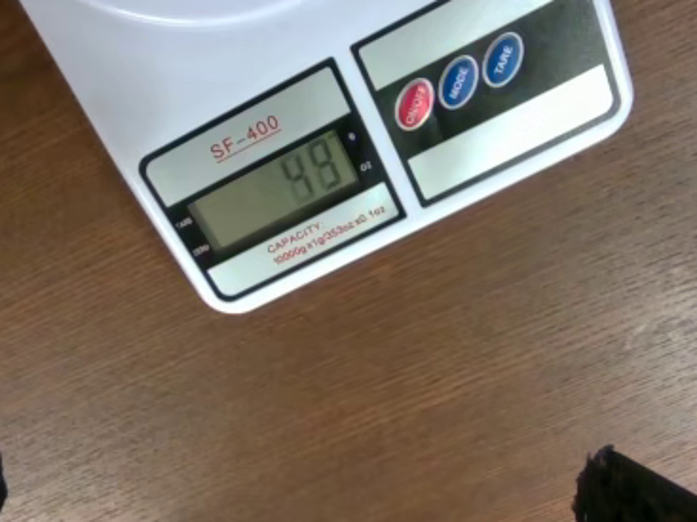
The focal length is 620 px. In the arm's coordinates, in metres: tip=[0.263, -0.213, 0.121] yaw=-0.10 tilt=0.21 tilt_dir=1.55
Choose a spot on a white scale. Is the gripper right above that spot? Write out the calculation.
White scale: at (331, 86)
Going straight down, the gripper lands at: (305, 278)
Error right in the picture ≈ 0.007 m
Error up in the picture ≈ 0.062 m
Picture right, in the arm's axes = (cos(yaw), sin(yaw)) = (cos(-0.10), sin(-0.10)) = (0.995, -0.100)
Picture up, in the arm's axes = (-sin(yaw), cos(yaw)) = (0.100, 0.995)
Move = error right × picture right + error up × picture up = 0.007 × (0.995, -0.100) + 0.062 × (0.100, 0.995) = (0.013, 0.061) m
Target = tip + move = (0.263, -0.213) + (0.013, 0.061) = (0.276, -0.152) m
Distance to move = √(0.013² + 0.061²) = 0.062 m
Lined up (within 0.02 m)? 0.062 ≥ 0.02, so no
